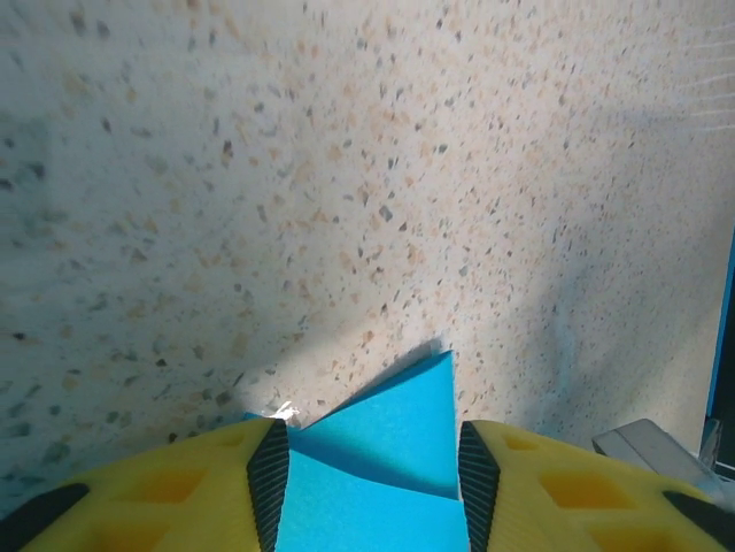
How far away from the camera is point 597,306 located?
0.227 m

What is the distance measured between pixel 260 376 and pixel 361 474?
0.156 feet

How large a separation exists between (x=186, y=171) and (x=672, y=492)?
0.300 feet

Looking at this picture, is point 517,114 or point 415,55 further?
point 517,114

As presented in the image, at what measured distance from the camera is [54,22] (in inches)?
2.55

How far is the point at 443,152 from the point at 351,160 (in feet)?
0.113

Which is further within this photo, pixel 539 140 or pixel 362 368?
pixel 539 140

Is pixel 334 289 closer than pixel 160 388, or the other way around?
pixel 160 388

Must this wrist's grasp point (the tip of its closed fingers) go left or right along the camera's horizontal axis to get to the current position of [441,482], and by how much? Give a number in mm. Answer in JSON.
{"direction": "right", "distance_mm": 24}

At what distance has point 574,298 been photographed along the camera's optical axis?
0.206 meters

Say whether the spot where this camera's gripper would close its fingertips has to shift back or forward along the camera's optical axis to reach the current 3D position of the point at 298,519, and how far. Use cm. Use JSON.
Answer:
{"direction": "forward", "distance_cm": 1.7}

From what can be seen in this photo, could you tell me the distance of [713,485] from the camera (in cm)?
13.6

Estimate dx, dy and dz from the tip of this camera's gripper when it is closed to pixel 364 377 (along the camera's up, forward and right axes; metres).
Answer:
(0.007, 0.027, -0.002)

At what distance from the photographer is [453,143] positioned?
130 millimetres

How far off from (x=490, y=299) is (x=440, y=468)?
6.0cm

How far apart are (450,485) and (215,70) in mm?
145

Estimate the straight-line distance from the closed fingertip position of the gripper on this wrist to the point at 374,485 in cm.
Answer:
4.4

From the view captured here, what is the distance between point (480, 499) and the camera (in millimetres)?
79

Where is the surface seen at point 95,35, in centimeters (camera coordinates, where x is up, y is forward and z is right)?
(3.7, 6.8, -4.2)

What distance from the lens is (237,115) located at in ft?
0.280

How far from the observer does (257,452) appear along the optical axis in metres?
0.074

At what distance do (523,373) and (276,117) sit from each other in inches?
5.60

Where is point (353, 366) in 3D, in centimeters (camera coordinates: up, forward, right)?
(-2.4, 11.7, -0.4)

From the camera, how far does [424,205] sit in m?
0.126

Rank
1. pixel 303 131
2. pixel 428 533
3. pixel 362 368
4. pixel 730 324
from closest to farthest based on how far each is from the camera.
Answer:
pixel 303 131, pixel 362 368, pixel 428 533, pixel 730 324

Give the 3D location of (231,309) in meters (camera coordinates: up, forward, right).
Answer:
(-0.007, 0.091, -0.028)

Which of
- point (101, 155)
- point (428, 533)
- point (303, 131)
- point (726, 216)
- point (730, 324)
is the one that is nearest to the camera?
point (101, 155)
